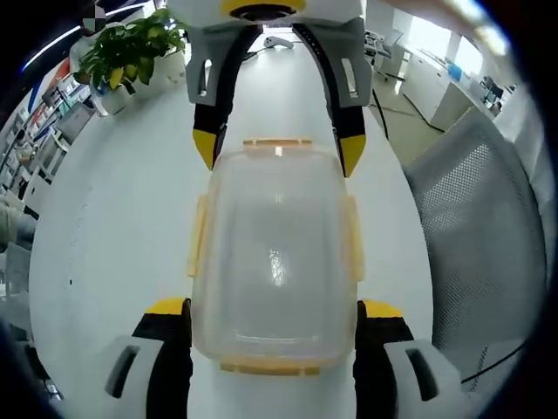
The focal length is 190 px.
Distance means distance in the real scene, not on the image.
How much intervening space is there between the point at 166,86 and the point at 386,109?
7.198ft

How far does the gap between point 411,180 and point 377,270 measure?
0.159m

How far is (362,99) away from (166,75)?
0.585m

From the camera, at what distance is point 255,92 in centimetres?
33.4

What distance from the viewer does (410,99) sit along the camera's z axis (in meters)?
1.767

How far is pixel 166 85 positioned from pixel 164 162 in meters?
0.380

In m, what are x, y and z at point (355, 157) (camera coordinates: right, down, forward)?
(0.059, -0.044, 0.127)

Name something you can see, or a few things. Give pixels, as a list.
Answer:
- clear plastic container (275,253)
- white table (113,218)
- grey mesh office chair (474,226)
- potted green plant (131,52)
- side latches (197,249)
- black cable (381,112)

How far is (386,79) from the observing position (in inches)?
80.14

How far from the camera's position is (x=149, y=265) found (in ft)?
0.607

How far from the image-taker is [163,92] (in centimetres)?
40.6

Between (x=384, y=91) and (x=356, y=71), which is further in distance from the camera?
(x=384, y=91)

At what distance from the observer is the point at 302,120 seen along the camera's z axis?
0.923ft

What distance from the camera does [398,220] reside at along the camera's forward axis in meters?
0.199

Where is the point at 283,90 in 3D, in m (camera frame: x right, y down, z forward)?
(0.012, -0.268, 0.332)

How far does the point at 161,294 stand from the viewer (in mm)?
171

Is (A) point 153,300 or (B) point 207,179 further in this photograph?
(B) point 207,179

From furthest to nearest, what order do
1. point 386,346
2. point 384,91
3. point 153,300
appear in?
1. point 384,91
2. point 153,300
3. point 386,346
